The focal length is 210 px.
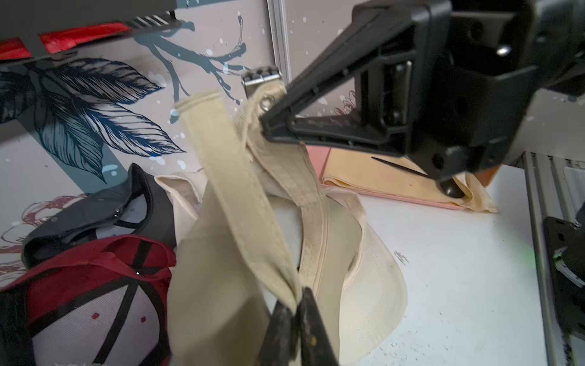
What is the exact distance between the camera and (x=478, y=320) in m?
0.298

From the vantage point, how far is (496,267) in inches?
13.54

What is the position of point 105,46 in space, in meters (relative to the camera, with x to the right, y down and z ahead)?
(-0.370, -0.254, 0.415)

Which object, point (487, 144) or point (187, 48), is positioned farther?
point (187, 48)

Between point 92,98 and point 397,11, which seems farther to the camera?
point 92,98

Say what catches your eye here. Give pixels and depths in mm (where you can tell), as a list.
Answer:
- strap (232,193)
- buckle (261,78): 102 mm

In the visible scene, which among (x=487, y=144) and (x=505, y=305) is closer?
(x=487, y=144)

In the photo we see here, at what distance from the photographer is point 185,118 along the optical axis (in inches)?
3.11

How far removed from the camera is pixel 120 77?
1.472ft

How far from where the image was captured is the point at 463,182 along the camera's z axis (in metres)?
0.430

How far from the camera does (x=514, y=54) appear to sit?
7.5cm

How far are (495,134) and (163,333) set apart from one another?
0.415 m

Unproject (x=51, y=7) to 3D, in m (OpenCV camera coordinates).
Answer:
(-0.273, -0.185, 0.235)

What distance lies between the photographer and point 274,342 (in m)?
0.067

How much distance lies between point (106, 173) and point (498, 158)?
637 mm

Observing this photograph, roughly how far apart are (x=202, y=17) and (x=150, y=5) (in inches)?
11.03

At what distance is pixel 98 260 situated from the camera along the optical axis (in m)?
0.242

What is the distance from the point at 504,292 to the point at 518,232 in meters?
0.131
